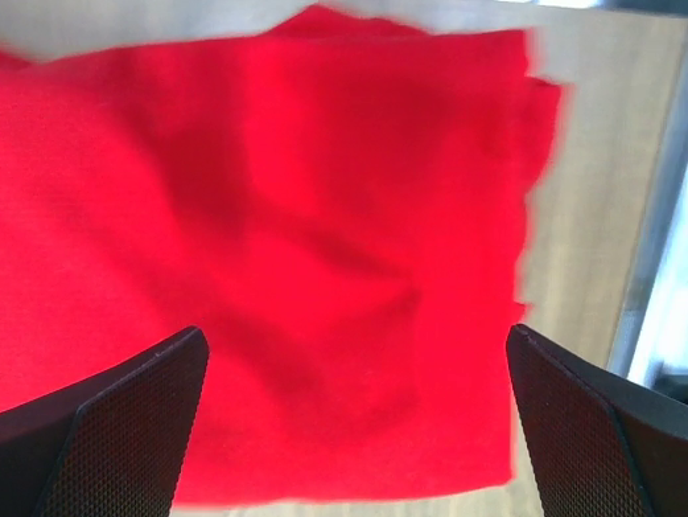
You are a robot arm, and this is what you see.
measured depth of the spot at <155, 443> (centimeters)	12
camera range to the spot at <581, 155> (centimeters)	21
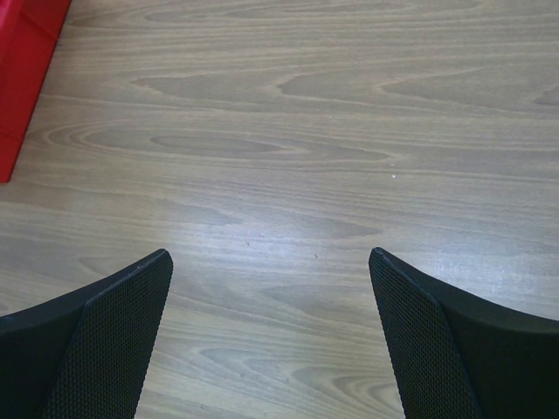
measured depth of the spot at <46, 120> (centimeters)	44
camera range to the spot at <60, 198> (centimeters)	41
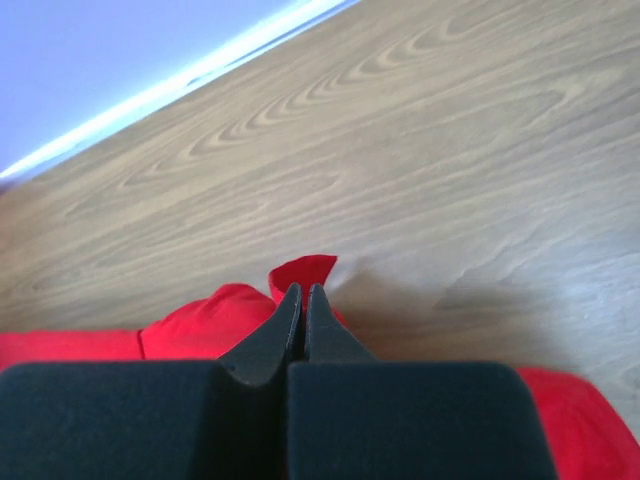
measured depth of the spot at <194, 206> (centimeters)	35
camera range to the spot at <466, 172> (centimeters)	25
